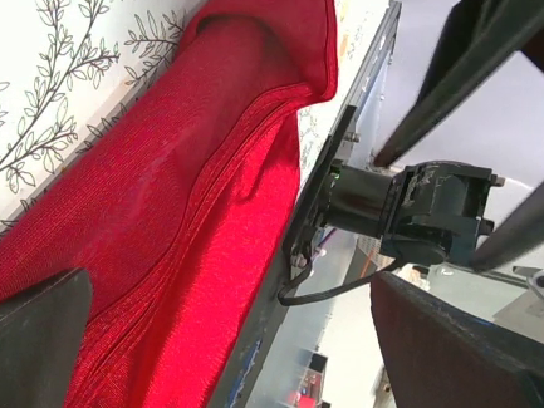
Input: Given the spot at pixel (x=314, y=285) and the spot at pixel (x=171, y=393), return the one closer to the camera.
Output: the spot at pixel (x=171, y=393)
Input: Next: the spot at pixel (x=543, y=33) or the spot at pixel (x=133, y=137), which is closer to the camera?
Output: the spot at pixel (x=133, y=137)
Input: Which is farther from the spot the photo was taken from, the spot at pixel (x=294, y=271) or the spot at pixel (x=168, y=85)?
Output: the spot at pixel (x=294, y=271)
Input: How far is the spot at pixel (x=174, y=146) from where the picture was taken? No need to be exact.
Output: 17 centimeters
